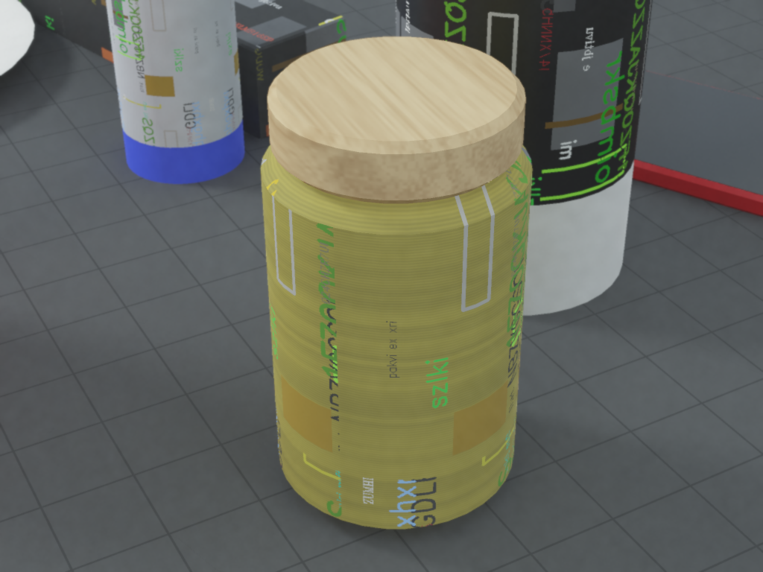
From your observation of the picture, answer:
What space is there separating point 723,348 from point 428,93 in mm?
155

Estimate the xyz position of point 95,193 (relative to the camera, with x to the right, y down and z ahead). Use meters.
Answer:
(-0.104, -0.034, 0.483)

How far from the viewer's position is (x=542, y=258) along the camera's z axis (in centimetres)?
40.7

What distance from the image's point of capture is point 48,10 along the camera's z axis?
599 mm

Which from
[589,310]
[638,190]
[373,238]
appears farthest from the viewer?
[638,190]

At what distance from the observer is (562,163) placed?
389 millimetres

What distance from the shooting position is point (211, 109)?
47.7 centimetres

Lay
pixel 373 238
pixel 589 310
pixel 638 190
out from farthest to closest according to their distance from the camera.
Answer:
pixel 638 190 → pixel 589 310 → pixel 373 238

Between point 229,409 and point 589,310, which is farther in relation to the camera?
point 589,310

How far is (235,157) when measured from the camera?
1.630 feet

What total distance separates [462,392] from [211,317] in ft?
0.42

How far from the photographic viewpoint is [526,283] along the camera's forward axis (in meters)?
0.41

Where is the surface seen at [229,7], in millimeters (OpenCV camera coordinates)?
(-53, -98, 467)

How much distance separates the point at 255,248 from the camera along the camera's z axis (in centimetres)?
45.2

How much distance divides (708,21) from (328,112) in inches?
14.59

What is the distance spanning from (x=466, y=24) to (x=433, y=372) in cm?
11.3

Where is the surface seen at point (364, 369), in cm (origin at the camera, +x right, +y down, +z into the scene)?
(-0.4, 1.9, 30.5)

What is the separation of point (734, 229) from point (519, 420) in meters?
0.13

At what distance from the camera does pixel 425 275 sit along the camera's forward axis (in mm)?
290

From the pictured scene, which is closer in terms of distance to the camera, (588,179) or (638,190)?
(588,179)

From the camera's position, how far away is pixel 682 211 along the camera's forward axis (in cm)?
47.0

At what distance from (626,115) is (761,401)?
9.2 centimetres
